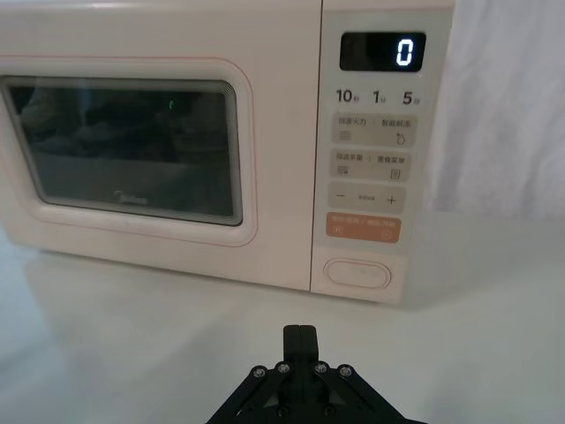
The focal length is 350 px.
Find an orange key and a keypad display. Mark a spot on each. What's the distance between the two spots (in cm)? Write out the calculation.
Orange key: pixel (363, 227), depth ≈ 27.8 cm
Keypad display: pixel (383, 51), depth ≈ 22.0 cm
Offset in the image plane ≈ 11.4 cm
Depth offset = 27.8 − 22.0 = 5.8 cm
Total distance = √(offset in the image plane² + depth offset²) = √(11.4² + 5.8²) = 12.8 cm
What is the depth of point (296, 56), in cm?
23.4
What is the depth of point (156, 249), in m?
0.343
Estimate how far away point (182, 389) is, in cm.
24.9
